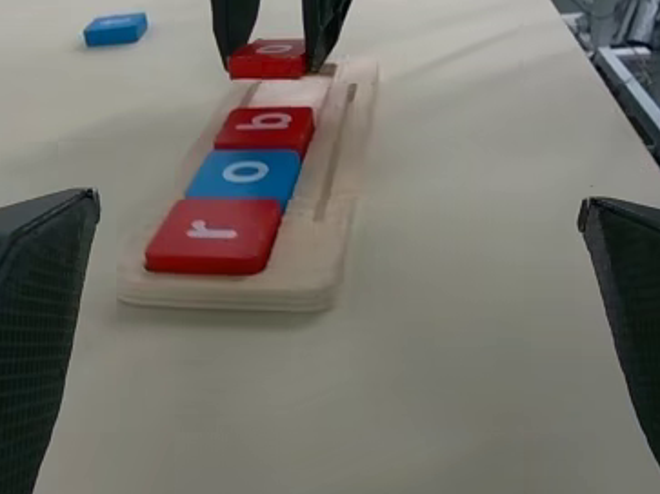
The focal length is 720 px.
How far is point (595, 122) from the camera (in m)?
0.28
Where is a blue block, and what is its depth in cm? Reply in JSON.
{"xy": [117, 28], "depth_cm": 42.9}
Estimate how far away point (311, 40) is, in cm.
27.0
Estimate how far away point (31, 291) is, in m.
0.08
